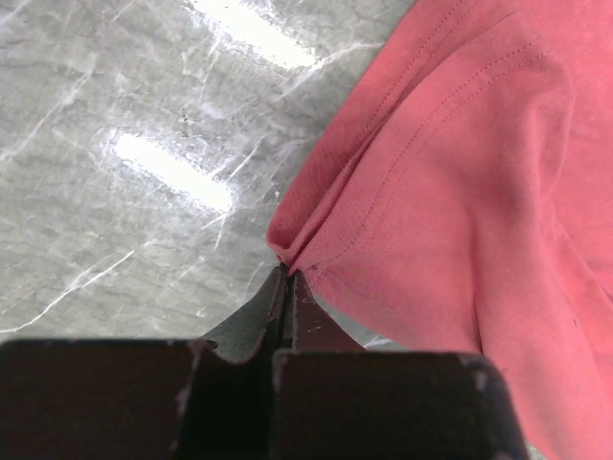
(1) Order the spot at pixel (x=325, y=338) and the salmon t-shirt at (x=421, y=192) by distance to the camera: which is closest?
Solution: The spot at pixel (x=325, y=338)
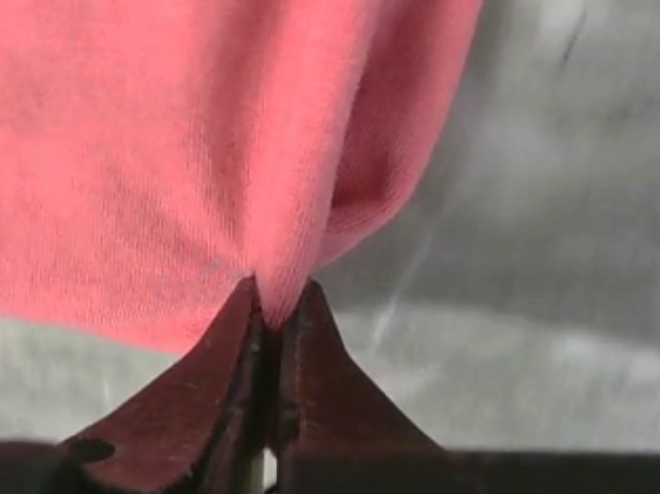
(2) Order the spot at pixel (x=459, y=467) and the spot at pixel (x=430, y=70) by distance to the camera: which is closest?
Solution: The spot at pixel (x=459, y=467)
